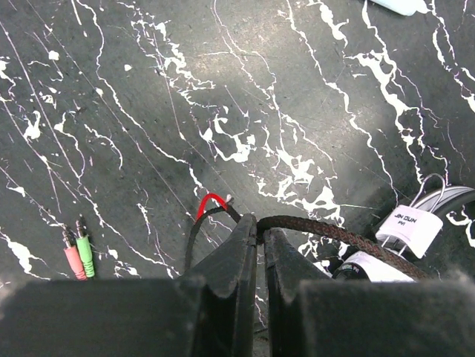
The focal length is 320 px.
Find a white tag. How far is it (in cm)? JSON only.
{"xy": [411, 224], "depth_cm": 24.5}
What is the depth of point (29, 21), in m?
0.213
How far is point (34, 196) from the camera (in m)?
0.242
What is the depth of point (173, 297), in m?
0.033
